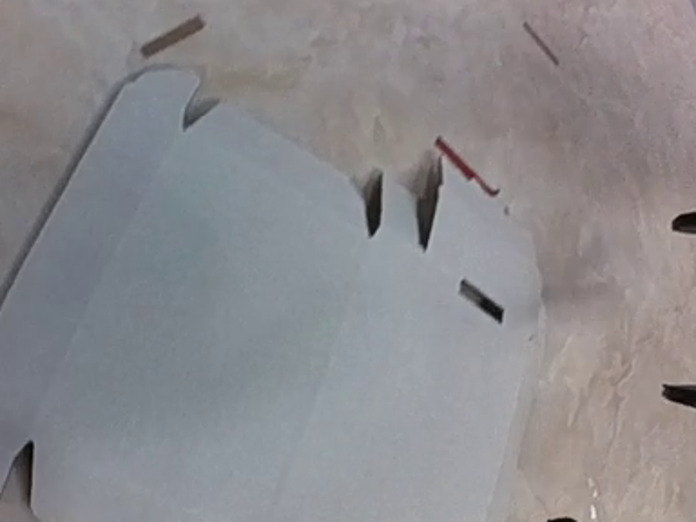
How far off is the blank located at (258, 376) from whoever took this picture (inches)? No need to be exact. approximately 9 in
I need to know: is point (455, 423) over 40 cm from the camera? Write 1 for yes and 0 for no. 0
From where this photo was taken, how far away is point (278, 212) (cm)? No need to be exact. approximately 24 cm
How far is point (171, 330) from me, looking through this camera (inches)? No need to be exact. approximately 8 in
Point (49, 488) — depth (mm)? approximately 168 mm
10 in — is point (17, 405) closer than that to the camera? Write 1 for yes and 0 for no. 1
